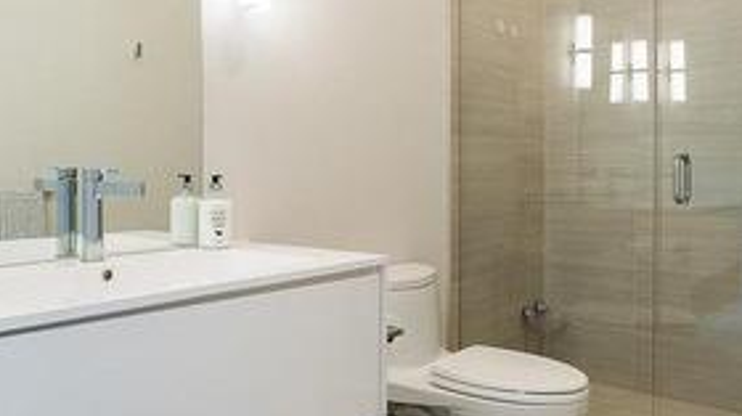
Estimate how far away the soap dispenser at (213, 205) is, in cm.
159.1
